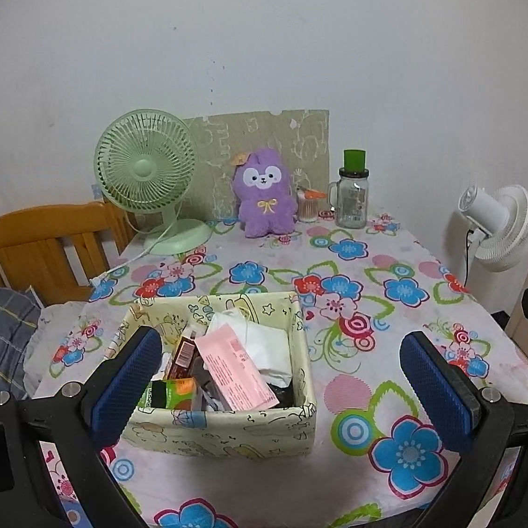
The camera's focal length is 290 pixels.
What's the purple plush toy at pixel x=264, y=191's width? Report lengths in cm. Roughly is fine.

approximately 13 centimetres

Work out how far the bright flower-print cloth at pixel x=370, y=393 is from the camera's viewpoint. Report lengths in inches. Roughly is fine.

approximately 11 inches

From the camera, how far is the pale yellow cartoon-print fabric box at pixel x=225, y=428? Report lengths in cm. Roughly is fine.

approximately 19 centimetres

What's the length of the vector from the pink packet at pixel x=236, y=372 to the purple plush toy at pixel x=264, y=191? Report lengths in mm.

approximately 480 millimetres

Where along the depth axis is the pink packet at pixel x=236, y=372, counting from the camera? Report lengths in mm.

approximately 237 millimetres

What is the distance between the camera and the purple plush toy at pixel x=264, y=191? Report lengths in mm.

approximately 653 millimetres

